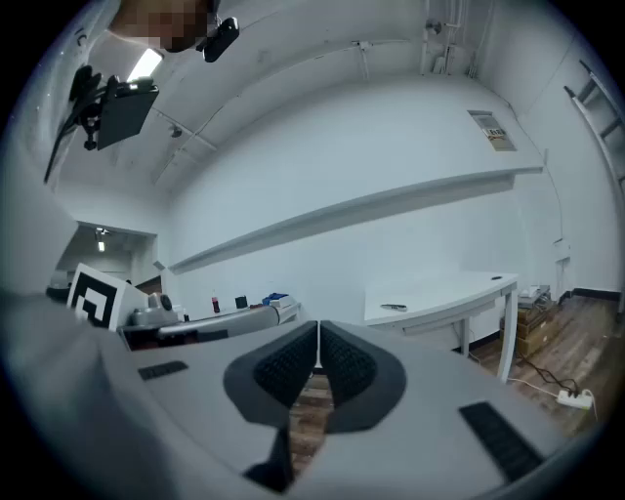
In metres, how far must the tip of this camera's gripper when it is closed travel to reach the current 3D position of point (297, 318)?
1.239

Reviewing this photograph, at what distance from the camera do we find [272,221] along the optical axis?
1267 millimetres

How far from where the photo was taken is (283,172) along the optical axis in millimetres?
1292

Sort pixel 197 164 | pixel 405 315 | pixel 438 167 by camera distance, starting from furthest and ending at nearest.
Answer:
pixel 197 164 → pixel 438 167 → pixel 405 315

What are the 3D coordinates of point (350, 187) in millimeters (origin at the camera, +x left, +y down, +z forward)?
(-270, -464, 1064)

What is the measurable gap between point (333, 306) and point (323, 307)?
0.283 ft

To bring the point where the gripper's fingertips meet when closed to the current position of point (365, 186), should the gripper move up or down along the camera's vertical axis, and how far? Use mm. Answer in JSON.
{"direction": "up", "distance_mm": 522}

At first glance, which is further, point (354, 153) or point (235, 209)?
point (235, 209)

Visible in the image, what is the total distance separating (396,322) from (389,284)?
0.604 meters

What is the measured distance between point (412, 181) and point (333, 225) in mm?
713

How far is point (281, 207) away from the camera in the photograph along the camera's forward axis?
1252 millimetres

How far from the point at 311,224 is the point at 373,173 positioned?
0.670m

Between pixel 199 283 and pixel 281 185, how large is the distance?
1834 millimetres

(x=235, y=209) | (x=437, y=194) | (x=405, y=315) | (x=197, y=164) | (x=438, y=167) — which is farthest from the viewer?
(x=197, y=164)

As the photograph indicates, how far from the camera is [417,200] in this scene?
1.033m

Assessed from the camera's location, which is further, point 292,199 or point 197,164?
point 197,164

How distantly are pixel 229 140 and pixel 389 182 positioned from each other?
7.489ft

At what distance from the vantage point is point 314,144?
1.213 meters

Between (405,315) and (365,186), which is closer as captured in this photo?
(405,315)

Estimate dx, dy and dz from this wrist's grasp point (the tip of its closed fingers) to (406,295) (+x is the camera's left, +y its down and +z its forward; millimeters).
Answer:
(-531, 215, 635)

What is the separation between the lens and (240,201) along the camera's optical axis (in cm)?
144.6

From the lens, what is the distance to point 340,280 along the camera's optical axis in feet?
3.890

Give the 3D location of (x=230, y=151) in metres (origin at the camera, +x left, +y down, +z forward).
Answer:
(1.154, -1.332, 1.653)

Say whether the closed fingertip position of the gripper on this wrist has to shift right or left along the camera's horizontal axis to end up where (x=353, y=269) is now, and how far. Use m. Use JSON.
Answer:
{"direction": "right", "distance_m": 0.315}

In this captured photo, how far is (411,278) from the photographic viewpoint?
3.300ft

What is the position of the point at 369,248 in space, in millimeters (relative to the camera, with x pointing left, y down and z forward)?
(-436, 0, 1132)

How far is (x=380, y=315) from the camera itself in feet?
1.821
